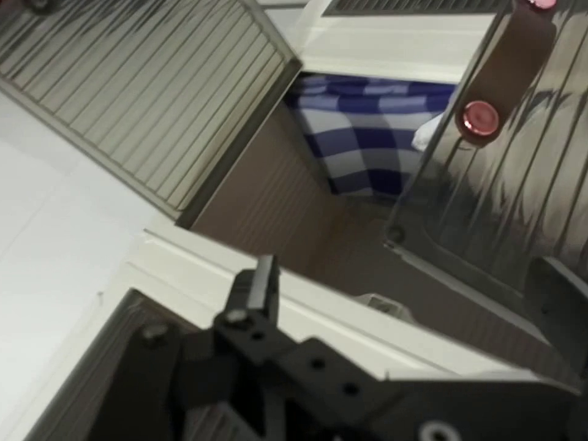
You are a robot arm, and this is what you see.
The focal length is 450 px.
Prompt: Work out how far pixel (154, 105) is from the camera's viewpoint.
Response: The camera sees pixel (154, 105) at a depth of 386 mm.

Prompt: Is the blue-white checked cloth seen at (376, 132) further back in the scene than pixel (24, 107)? (Y/N)
Response: Y

Prompt: what is distance of pixel (166, 19) to the camera
Response: From the lens, pixel (166, 19) is about 389 mm away.

Prompt: How much further from the camera does pixel (300, 122) appear to be than pixel (559, 277)?
Response: The depth gap between pixel (559, 277) and the farther pixel (300, 122) is 372 mm.

Prompt: From this vantage point, how far off is pixel (564, 98)?
Response: The camera sees pixel (564, 98) at a depth of 297 mm.

Prompt: How far back from the lens is pixel (261, 78)?
Response: In this image, the depth of pixel (261, 78) is roughly 438 mm.

Prompt: How far apart, point to point, are the blue-white checked cloth seen at (376, 132) and pixel (261, 78)?
Response: The actual distance between the blue-white checked cloth seen at (376, 132) and pixel (261, 78) is close to 139 mm.

